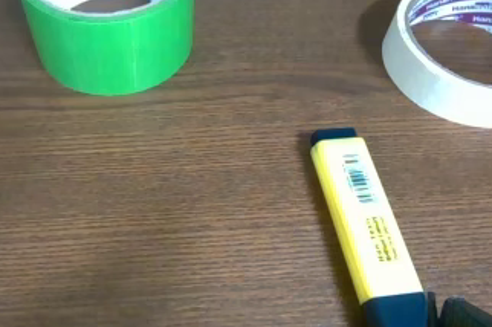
If y coordinates were measured upward from the bottom edge of the photo, which of the yellow marker @ (x=370, y=239) or the barcode label @ (x=359, y=185) would have the smaller y?
A. the barcode label B. the yellow marker
=> B
Cropping away the upper part of the picture bit by bit, which of the barcode label @ (x=359, y=185) or the yellow marker @ (x=370, y=239) is the last to remain?
A. the barcode label B. the yellow marker
=> B
